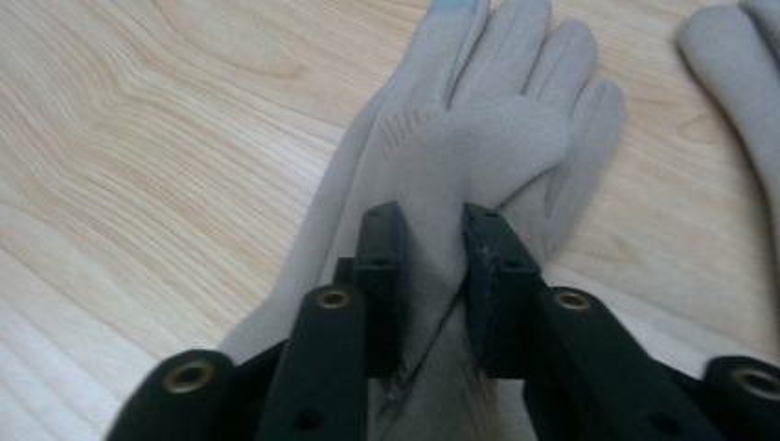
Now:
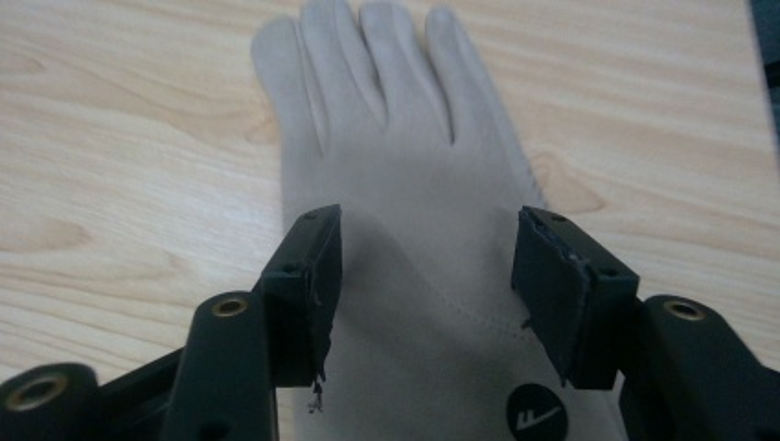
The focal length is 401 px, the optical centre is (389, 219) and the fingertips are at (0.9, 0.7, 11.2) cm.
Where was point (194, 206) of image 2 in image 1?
[634, 192]
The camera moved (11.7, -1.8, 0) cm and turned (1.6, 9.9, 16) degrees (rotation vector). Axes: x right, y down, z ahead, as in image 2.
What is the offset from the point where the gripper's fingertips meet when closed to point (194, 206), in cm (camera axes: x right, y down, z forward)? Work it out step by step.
Same point in image 1: (634, 192)
Lens distortion: small
Without the rotation = (634, 192) rotated by (-1.6, -9.9, -16) degrees = (534, 153)
Shift in x = 534 - 194 = 340 px
Pixels from centre = 534 - 389 = 145 px
Depth = (focal length * move right - pixels from centre * move ahead) / shift = (401 * 11.7 - 145 * 0) / 340 = (4691.7 - 0) / 340 = 4691.7 / 340 = 13.8 cm
Right of the camera = (x - centre x) * depth / focal length = (194 - 389) * 13.8 / 401 = -6.7 cm
Down from the camera = (y - centre y) * depth / focal length = (206 - 219) * 13.8 / 401 = -0.4 cm
Offset = (right, down, depth) - fingertips = (-6.7, -0.4, 13.8) - (0.9, 0.7, 11.2) = (-7.6, -1.1, 2.6) cm
Between the fingers? no
